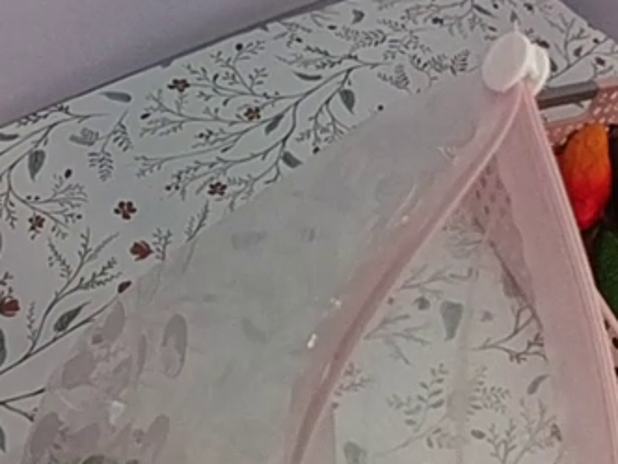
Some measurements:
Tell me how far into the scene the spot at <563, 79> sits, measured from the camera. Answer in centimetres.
64.1 cm
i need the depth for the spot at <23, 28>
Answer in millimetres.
468 mm
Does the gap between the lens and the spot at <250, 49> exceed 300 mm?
Yep
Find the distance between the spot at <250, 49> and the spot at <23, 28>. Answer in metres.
0.222 m
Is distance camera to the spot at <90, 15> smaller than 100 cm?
Yep
